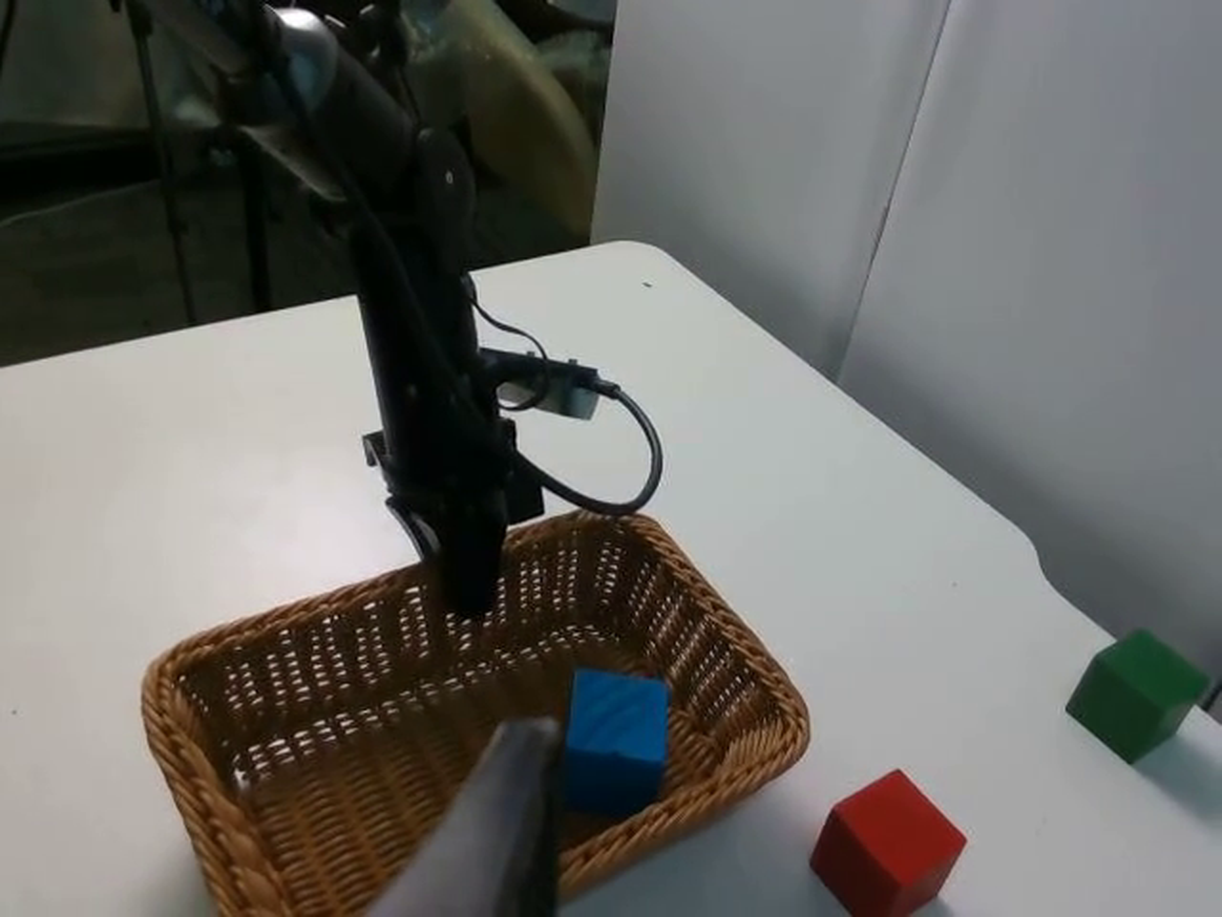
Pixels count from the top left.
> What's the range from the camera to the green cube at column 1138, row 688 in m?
Around 0.676 m
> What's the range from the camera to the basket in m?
Around 0.627 m
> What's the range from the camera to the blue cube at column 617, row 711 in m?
Around 0.590 m
